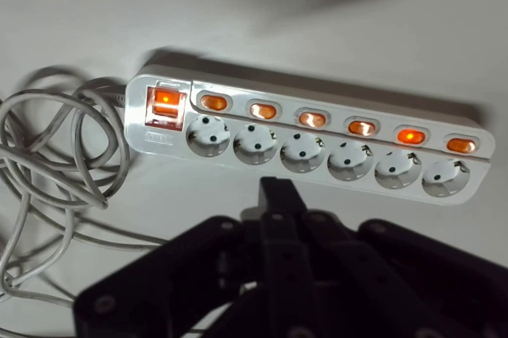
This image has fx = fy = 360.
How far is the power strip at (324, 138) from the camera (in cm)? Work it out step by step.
True size ≈ 31.5 cm
Edge pixels: (125, 104), (488, 167)
Size in pixels = √((488 − 125)² + (167 − 104)²) = 368 px
Depth = focal length × true size ÷ size in pixels = 360 × 31.5 ÷ 368 = 30.8 cm
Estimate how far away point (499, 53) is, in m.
0.30
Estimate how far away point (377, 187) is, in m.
0.33
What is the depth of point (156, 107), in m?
0.31
